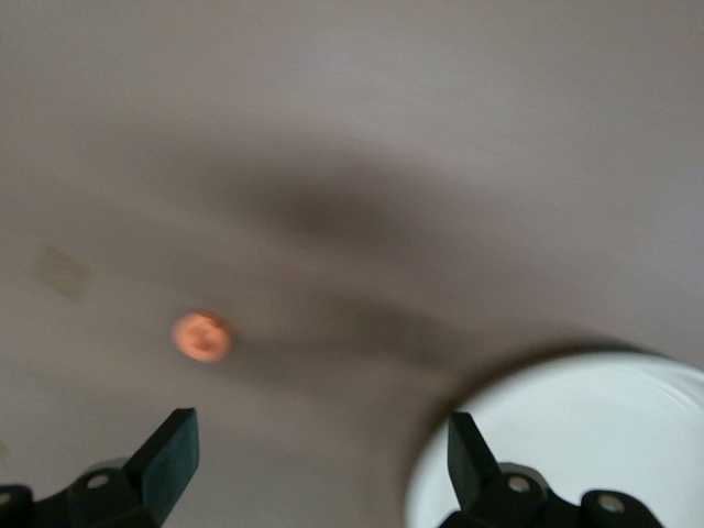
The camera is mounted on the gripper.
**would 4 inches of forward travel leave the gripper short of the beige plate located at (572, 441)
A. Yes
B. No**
B.

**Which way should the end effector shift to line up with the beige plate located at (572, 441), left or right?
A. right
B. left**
A.

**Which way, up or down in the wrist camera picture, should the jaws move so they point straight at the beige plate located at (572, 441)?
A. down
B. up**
A.

